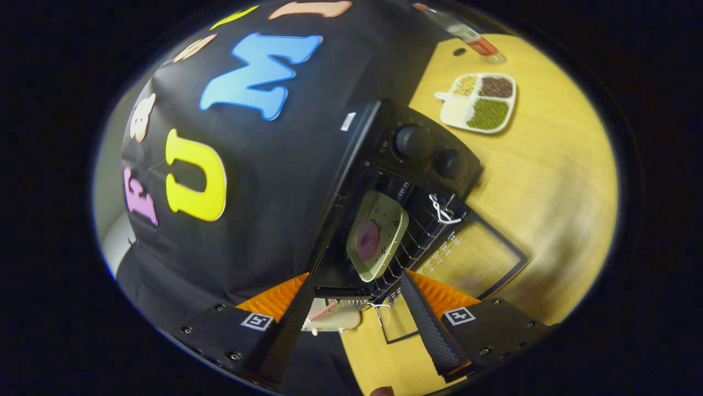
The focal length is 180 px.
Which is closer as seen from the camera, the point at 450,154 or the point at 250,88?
the point at 450,154

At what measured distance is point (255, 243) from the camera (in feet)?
1.762

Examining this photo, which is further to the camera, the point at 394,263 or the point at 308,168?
the point at 308,168

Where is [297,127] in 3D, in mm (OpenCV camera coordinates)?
(-138, -213, 390)

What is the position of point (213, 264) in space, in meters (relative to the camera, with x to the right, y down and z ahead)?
(-0.599, 0.302, 0.537)

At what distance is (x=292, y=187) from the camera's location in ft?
1.542

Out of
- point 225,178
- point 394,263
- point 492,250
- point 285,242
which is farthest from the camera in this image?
point 285,242

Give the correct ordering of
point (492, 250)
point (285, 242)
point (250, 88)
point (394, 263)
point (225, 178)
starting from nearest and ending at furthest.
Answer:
point (492, 250), point (394, 263), point (250, 88), point (225, 178), point (285, 242)

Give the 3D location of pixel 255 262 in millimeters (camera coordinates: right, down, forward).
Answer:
(-378, 262, 575)

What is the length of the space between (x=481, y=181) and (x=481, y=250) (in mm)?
105

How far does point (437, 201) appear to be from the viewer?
7.80 inches

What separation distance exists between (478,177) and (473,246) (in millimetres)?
107

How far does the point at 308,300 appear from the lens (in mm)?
120

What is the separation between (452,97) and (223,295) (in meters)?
1.235

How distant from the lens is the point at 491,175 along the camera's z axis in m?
0.179

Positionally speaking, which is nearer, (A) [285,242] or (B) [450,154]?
(B) [450,154]

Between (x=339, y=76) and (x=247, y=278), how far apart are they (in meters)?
0.887

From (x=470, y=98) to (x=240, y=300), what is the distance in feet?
3.904

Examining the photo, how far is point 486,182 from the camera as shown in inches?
7.33

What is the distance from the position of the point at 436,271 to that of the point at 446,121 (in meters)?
0.293

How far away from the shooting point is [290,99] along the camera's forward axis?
0.346 m

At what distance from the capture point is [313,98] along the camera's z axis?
1.173 feet

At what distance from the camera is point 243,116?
338 mm
